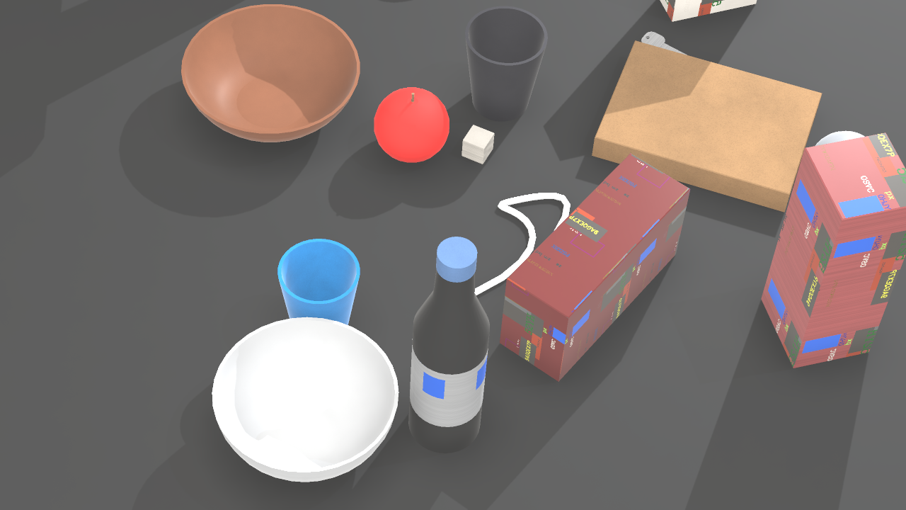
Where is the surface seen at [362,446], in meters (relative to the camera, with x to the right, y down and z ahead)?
(-0.074, 0.156, 1.552)

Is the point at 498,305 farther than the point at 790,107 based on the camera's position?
No

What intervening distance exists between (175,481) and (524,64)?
49.6 cm

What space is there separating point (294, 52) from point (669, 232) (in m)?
0.418

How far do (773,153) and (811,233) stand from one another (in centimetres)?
22.6

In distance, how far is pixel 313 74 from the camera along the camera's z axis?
181.4 cm

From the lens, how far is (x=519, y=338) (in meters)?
1.614

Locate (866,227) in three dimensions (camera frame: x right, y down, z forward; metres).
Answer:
(0.325, -0.021, 1.495)

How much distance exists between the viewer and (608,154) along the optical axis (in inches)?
69.58

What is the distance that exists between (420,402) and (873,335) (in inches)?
15.90

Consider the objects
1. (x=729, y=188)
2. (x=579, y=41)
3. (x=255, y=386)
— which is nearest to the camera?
(x=255, y=386)

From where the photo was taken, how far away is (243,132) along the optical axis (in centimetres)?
171.3

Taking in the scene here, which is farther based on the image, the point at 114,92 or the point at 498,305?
the point at 114,92

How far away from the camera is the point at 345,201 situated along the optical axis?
1730mm

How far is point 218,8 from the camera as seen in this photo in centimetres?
187.5

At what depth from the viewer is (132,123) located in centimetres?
177.7

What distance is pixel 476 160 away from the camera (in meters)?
1.766
